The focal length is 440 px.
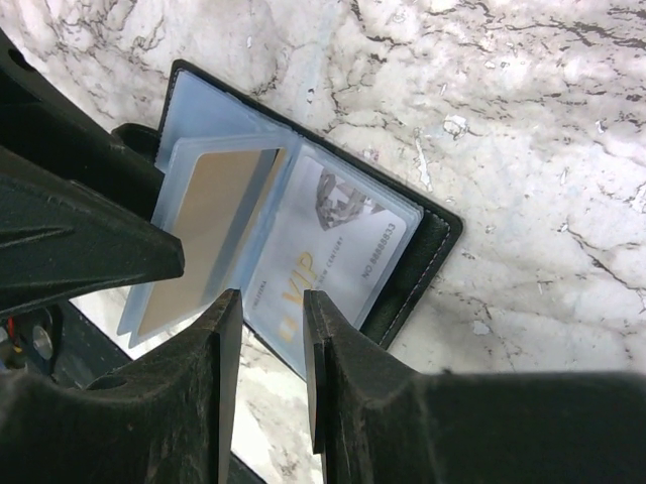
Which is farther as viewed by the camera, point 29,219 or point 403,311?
point 403,311

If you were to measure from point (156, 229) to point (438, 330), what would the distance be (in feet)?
0.365

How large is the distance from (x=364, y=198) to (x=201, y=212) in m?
0.061

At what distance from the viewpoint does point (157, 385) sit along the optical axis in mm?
69

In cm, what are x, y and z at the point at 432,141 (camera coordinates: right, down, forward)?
(3.9, -3.6, 16.0)

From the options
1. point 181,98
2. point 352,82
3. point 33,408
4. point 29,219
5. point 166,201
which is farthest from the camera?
point 181,98

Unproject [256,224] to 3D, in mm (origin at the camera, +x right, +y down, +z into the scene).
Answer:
(-30, -8, 194)

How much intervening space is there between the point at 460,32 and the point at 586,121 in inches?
1.93

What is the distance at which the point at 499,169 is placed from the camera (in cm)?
15.1

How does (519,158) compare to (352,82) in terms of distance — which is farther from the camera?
(352,82)

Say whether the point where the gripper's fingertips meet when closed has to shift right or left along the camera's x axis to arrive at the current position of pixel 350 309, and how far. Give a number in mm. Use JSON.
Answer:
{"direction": "right", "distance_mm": 28}

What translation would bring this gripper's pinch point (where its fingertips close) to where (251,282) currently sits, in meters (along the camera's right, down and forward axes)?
(-0.018, 0.000, 0.061)

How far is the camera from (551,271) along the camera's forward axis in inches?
5.86

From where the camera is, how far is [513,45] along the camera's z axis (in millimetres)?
141

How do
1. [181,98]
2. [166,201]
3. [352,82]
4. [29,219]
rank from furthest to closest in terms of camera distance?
[181,98], [352,82], [166,201], [29,219]

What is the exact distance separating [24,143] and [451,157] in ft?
0.495

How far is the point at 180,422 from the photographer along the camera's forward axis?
6.2 centimetres

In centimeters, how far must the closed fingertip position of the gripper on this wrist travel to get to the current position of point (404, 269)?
5.2

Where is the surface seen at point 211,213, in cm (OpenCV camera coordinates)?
(-4.3, -1.1, 16.5)

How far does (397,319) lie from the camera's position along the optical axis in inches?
6.94

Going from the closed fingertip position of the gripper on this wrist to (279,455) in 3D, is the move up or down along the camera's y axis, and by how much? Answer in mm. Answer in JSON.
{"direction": "down", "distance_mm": 97}

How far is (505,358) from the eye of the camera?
162 millimetres

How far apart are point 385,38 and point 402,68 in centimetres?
1.3

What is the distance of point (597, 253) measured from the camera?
141mm

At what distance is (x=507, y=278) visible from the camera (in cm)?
15.6

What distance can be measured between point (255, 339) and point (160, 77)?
147 millimetres

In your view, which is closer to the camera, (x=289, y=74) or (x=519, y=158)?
(x=519, y=158)
